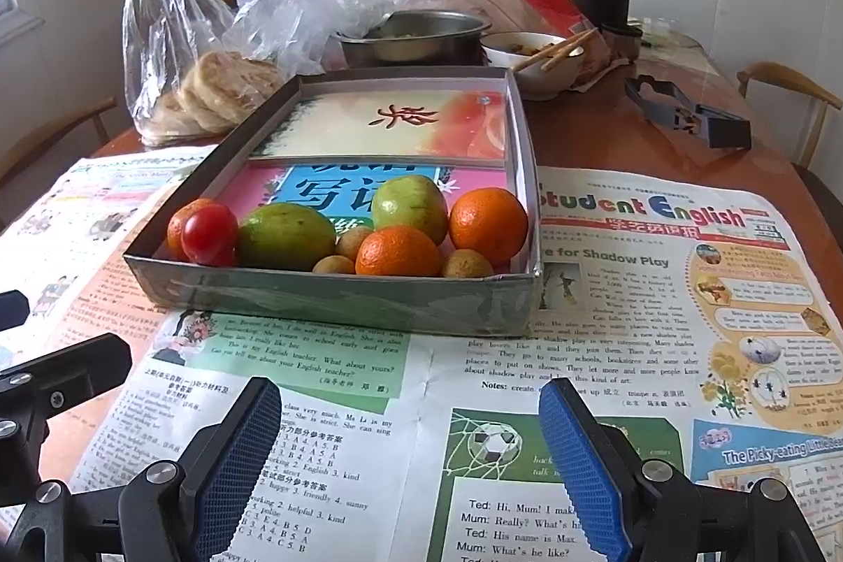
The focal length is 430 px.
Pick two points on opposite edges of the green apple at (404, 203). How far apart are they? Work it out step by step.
Actual span ≈ 4.0 cm
Opposite edges: (373, 195), (446, 214)
Span in pixels = √((446 − 373)² + (214 − 195)²) = 75 px
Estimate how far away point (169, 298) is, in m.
0.224
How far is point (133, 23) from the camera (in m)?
0.365
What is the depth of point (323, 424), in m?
0.174
